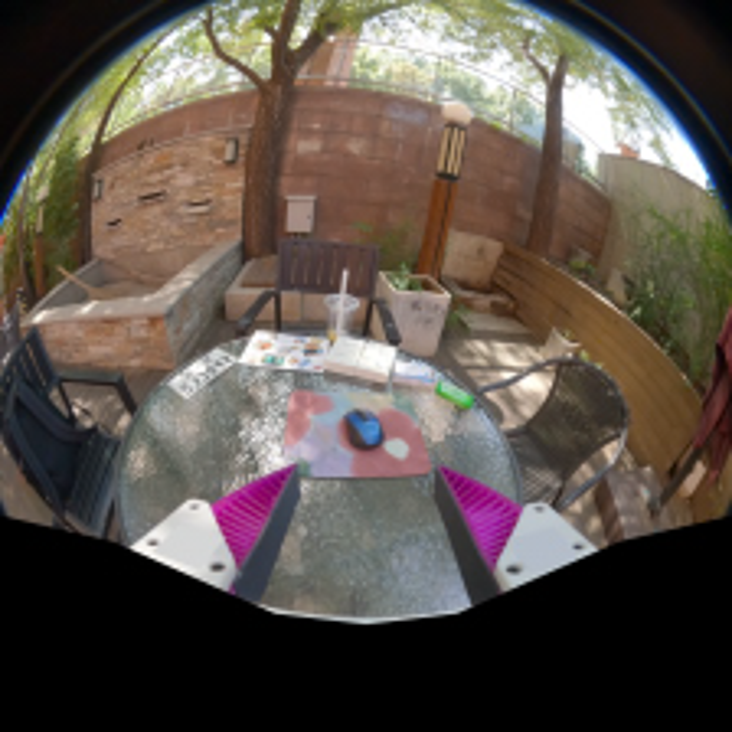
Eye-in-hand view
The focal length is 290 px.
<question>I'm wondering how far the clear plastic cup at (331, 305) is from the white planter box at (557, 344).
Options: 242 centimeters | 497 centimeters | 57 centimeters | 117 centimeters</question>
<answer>242 centimeters</answer>
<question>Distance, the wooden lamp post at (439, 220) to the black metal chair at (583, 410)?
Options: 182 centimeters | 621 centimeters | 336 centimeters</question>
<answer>182 centimeters</answer>
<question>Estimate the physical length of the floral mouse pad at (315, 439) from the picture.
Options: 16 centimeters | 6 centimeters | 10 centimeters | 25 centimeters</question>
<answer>25 centimeters</answer>
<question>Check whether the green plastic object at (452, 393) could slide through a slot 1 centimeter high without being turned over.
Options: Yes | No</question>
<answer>No</answer>
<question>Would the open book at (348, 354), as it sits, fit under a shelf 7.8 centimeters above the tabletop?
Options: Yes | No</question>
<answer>Yes</answer>
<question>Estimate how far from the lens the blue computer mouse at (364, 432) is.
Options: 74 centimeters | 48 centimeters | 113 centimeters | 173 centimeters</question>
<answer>48 centimeters</answer>
